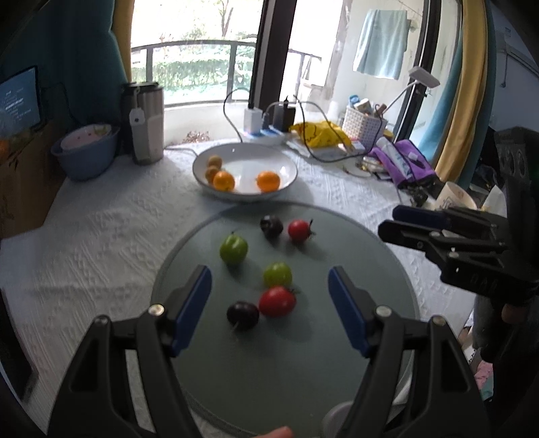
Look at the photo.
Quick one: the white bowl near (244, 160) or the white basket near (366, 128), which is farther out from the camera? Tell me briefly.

The white basket is further.

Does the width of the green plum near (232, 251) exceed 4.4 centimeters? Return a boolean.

False

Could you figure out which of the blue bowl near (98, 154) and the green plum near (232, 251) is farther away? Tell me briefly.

That would be the blue bowl.

